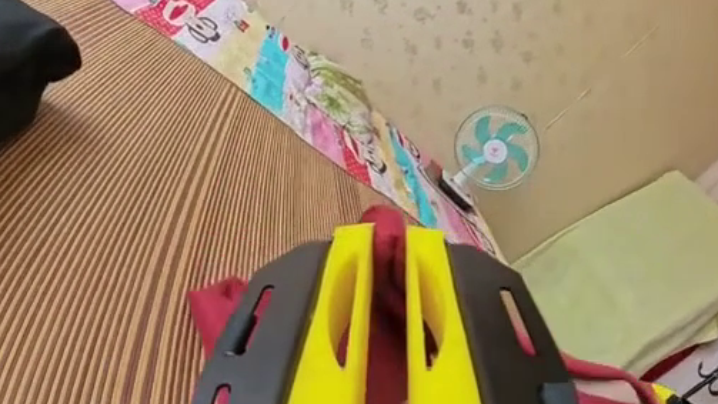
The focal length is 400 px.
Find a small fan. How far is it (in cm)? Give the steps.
Location: (497, 149)
Edges: (493, 107), (493, 189)
Size in pixels = 189 − 107 = 82 px
Physical size ≈ 41.2 cm
Distance = focal length × physical size / size in pixels = 400 × 41.2 / 82 = 201.0 cm
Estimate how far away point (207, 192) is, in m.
0.65
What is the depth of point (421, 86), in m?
2.01
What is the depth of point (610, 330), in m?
2.25
